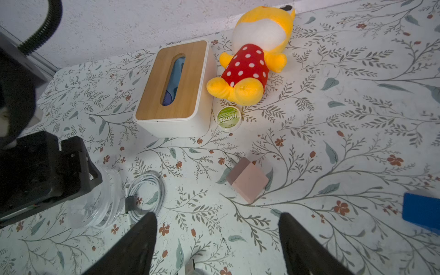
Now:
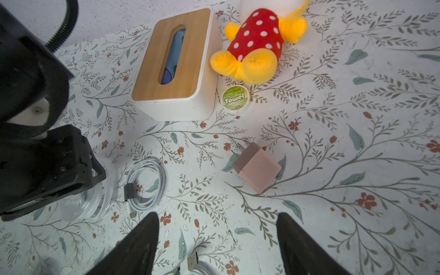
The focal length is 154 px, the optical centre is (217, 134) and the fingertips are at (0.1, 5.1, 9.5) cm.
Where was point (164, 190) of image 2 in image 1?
[163, 201]
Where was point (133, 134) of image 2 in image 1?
[134, 149]
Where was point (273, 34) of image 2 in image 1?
[260, 66]
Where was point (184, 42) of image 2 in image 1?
[184, 68]
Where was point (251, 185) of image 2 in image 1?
[243, 195]
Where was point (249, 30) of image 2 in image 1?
[239, 61]
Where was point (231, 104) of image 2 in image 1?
[225, 123]
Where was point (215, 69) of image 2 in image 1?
[210, 93]
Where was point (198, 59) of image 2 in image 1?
[196, 85]
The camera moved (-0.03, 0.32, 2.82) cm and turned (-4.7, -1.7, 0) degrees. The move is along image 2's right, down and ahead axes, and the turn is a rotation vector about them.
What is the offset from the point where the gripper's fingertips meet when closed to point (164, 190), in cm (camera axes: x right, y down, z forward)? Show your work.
In image 1: (163, 201)
Lens distortion: small
Without the rotation = (163, 201) rotated by (4.7, 1.7, 0) degrees = (170, 186)
Shift in x = 170 - 164 = 6 px, too small to triangulate
Estimated depth ≈ 23.8 cm
Right of the camera ≈ -8.3 cm
Down from the camera ≈ 8.0 cm
Offset = (right, down, depth) - fingertips = (-8.3, 8.0, 23.8) - (0.1, 5.1, 9.5) = (-8.4, 2.9, 14.3) cm
Between the fingers? no
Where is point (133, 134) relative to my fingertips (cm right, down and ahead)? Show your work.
In image 1: (134, 149)
Lens distortion: small
Without the rotation = (134, 149) rotated by (4.7, 1.7, 0) degrees = (140, 136)
Shift in x = 140 - 133 = 7 px, too small to triangulate
Estimated depth ≈ 29.6 cm
Right of the camera = (x - centre x) * depth / focal length = (133 - 217) * 29.6 / 154 = -16.1 cm
Down from the camera = (y - centre y) * depth / focal length = (134 - 134) * 29.6 / 154 = 0.0 cm
Offset = (right, down, depth) - fingertips = (-16.1, 0.0, 29.6) - (0.1, 5.1, 9.5) = (-16.2, -5.1, 20.1) cm
Between the fingers? no
